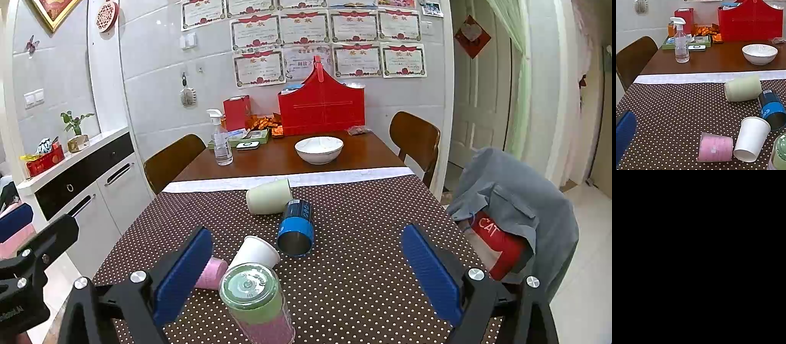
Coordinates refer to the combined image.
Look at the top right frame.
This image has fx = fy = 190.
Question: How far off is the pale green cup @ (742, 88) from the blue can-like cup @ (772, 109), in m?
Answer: 0.134 meters.

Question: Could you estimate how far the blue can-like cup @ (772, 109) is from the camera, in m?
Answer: 0.441 meters.

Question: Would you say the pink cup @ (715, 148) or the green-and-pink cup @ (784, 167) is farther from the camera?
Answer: The pink cup.

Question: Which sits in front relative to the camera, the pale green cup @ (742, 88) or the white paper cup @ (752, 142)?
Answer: The white paper cup.

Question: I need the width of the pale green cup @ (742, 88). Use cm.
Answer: 7.5 centimeters.

